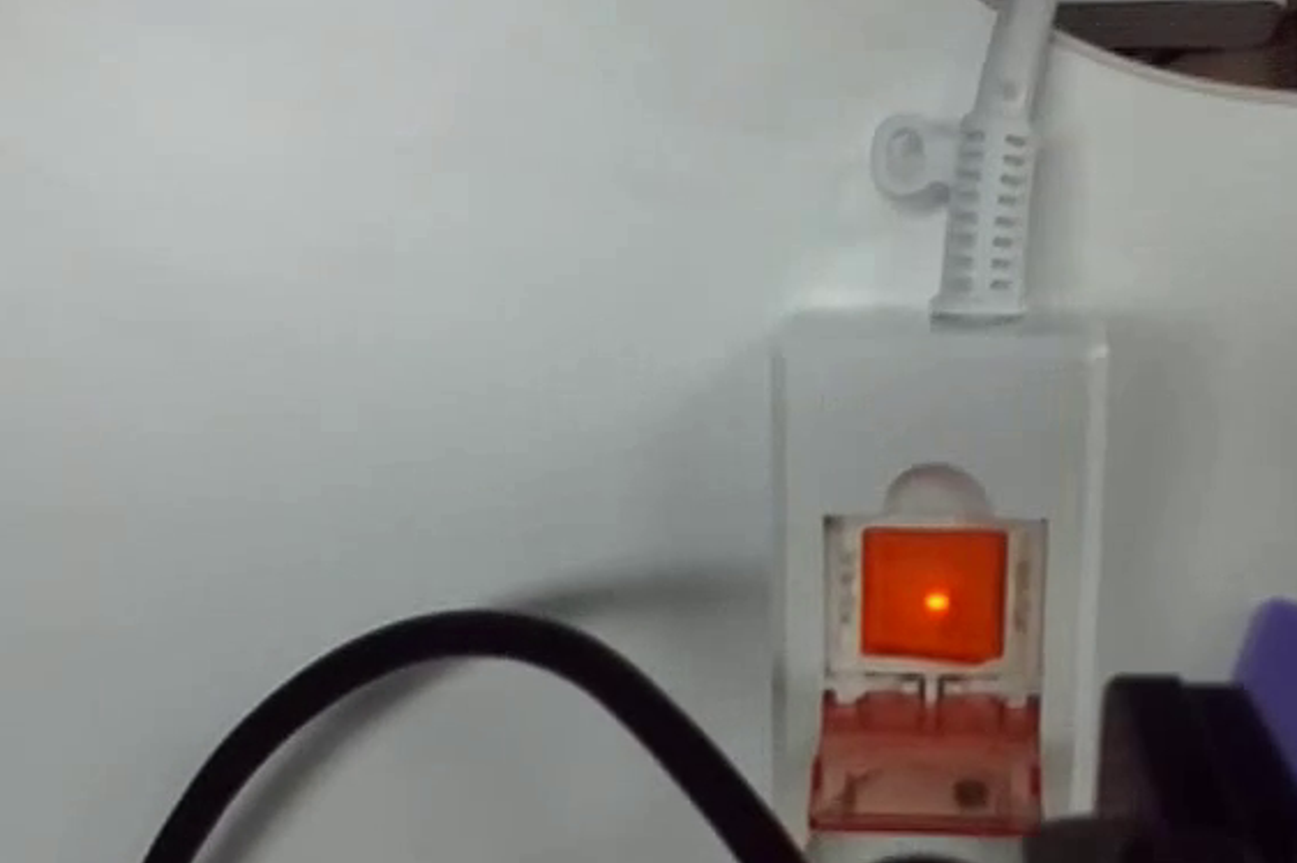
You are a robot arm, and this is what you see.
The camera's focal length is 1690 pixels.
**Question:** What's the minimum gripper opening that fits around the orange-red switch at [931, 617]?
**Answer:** Around 21 mm across.

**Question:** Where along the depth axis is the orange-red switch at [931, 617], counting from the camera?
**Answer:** It's 251 mm away.

